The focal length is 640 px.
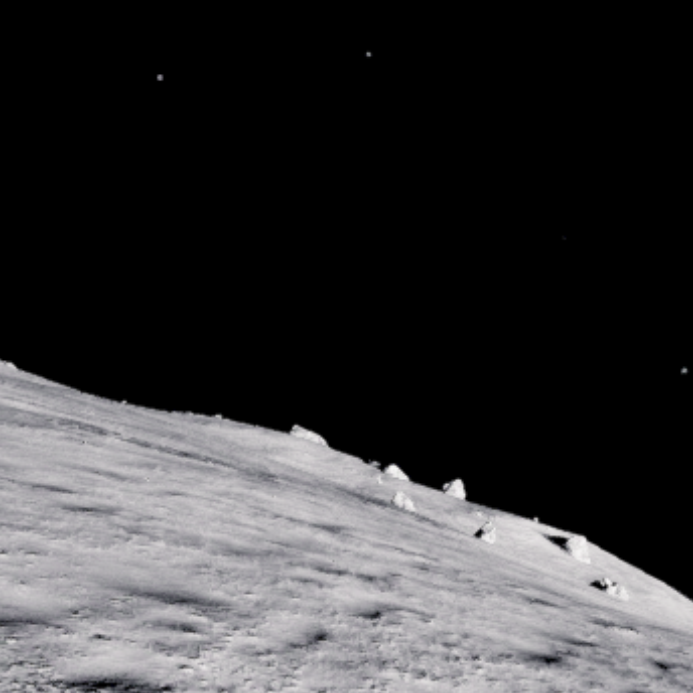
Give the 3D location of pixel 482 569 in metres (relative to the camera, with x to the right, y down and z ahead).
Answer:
(2.87, 4.74, 12.84)

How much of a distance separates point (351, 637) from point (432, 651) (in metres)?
0.94

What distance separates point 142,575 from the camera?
633 centimetres

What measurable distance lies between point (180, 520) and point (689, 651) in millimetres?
9097

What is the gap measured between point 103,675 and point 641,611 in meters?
17.2

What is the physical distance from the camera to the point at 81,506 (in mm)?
8553

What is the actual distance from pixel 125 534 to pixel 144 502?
6.95 feet

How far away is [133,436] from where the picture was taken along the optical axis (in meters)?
17.5

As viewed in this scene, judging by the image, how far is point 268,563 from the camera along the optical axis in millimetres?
8269

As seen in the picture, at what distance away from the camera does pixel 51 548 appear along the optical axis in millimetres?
6402

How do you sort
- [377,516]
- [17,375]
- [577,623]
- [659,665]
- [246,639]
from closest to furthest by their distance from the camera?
1. [246,639]
2. [659,665]
3. [577,623]
4. [377,516]
5. [17,375]

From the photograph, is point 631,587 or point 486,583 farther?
point 631,587

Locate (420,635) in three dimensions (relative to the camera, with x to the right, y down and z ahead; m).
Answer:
(0.84, 3.30, 6.81)

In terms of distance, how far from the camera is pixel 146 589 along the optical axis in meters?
5.94

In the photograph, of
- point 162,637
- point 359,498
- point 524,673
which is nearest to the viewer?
point 162,637

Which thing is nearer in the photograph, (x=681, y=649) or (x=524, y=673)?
(x=524, y=673)

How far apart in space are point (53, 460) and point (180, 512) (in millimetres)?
2866

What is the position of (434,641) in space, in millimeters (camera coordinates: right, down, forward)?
(986, 3337, 6723)

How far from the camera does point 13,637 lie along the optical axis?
168 inches

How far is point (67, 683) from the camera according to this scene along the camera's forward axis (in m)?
3.84

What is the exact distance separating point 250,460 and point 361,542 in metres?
10.4

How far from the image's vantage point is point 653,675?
7846mm

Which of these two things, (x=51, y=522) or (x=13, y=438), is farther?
(x=13, y=438)
